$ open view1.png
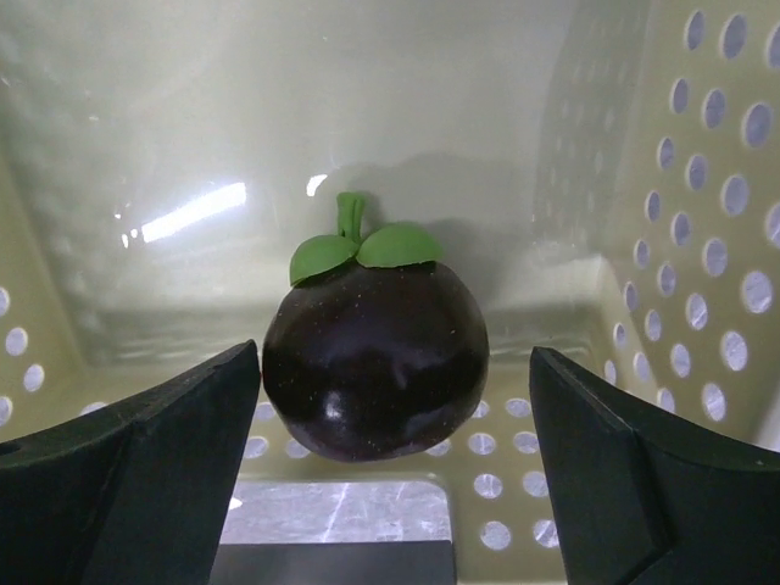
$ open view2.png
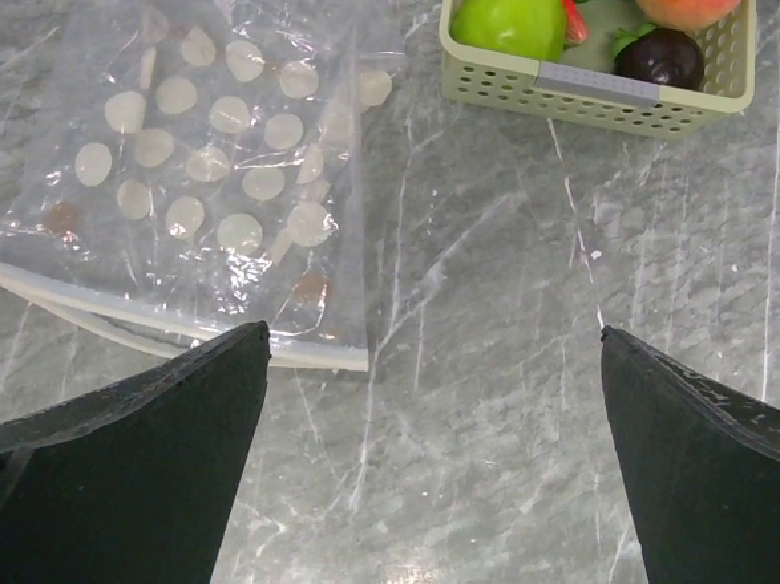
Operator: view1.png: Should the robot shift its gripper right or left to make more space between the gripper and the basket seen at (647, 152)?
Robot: Left
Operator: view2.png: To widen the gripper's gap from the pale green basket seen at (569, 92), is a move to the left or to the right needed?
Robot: Left
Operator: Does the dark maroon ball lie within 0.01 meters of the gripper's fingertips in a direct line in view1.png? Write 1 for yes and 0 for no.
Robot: 0
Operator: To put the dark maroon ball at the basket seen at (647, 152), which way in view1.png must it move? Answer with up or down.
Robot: Up
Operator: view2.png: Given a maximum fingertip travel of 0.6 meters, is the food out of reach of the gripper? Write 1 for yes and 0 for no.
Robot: 0
